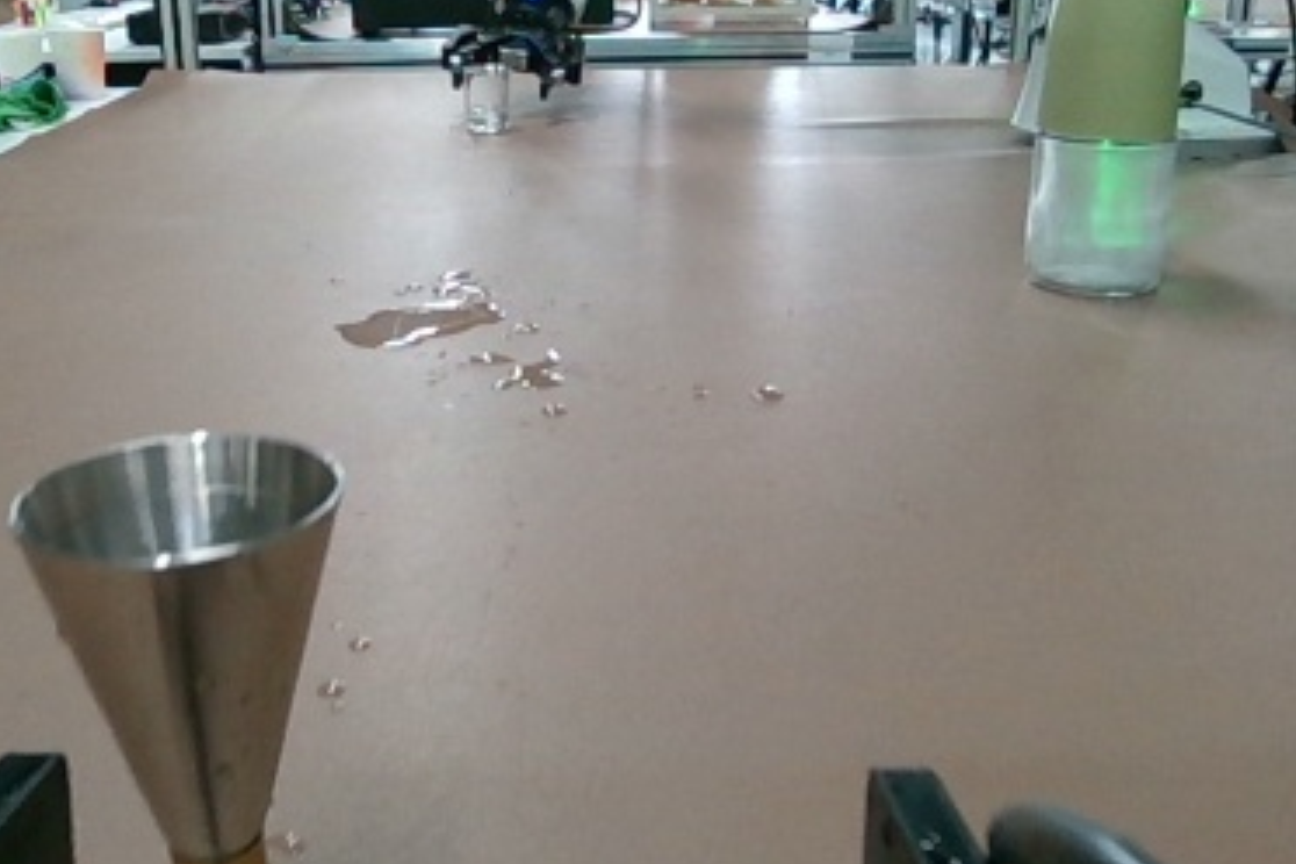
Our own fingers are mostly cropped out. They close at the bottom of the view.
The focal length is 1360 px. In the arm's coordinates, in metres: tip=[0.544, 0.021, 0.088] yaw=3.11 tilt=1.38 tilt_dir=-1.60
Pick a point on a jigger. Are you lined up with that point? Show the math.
Jigger: pixel (186, 761)
Where the gripper would land if it went straight down: below the picture
Offset right in the picture ≈ -0.045 m
Offset up in the picture ≈ 0.034 m
Picture right, in the arm's axes = (cos(yaw), sin(yaw)) = (cos(3.11), sin(3.11)) = (-1.000, 0.032)
Picture up, in the arm's axes = (-sin(yaw), cos(yaw)) = (-0.032, -1.000)
Move = offset right · picture right + offset up · picture up = -0.045 · (-1.000, 0.032) + 0.034 · (-0.032, -1.000) = (0.044, -0.035) m
Goal = tip + move = (0.544, 0.021) + (0.044, -0.035) = (0.588, -0.014) m
Distance to move = √(0.044² + (-0.035)²) = 0.056 m
Lined up (within 0.02 m)? 0.056 ≥ 0.02, so no
